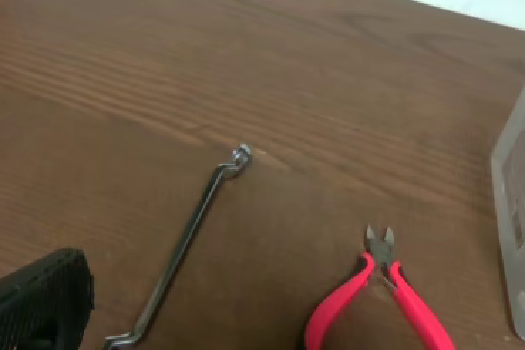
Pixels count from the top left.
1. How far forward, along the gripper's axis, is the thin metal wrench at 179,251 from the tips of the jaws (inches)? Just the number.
5.2
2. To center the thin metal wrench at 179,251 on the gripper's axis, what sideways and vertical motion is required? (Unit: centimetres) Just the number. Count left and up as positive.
[+7.9, -11.5]
